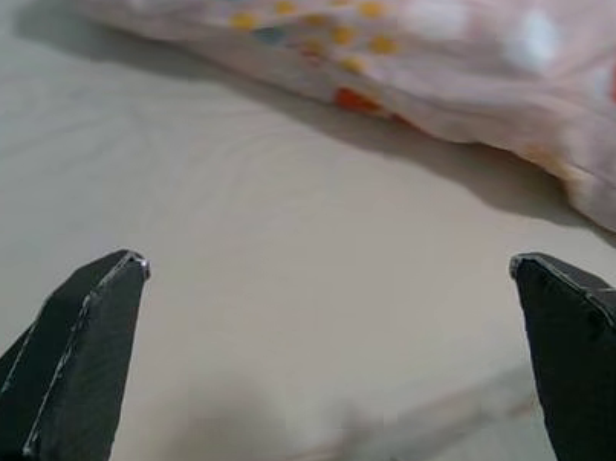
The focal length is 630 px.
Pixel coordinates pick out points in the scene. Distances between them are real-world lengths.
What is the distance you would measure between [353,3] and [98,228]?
225 millimetres

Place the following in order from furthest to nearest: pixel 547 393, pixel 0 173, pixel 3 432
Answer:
pixel 0 173, pixel 547 393, pixel 3 432

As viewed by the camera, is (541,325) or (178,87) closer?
(541,325)

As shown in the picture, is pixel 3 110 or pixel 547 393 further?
pixel 3 110

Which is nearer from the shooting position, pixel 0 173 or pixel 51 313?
pixel 51 313

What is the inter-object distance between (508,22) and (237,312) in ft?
0.866

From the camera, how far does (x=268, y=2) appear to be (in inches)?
16.25

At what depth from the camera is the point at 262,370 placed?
1.304 ft

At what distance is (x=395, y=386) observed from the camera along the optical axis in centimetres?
42.2

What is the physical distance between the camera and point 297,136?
47.8 centimetres

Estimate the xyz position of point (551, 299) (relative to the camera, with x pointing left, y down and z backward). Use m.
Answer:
(-0.038, 0.011, -0.100)

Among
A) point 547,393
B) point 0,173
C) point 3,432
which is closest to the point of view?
point 3,432

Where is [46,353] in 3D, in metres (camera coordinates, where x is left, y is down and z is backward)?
(0.033, 0.015, -0.077)

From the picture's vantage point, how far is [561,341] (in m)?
0.095

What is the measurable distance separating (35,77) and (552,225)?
410mm

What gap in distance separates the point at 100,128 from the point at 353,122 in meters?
0.194

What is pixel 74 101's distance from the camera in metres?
0.438

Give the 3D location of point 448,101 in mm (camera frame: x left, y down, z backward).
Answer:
(-98, -91, -439)

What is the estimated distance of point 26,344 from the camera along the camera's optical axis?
7.9 cm

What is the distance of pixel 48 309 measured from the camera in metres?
0.085

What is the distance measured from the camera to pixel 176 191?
43.1 cm

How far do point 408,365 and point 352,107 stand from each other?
19.7 centimetres
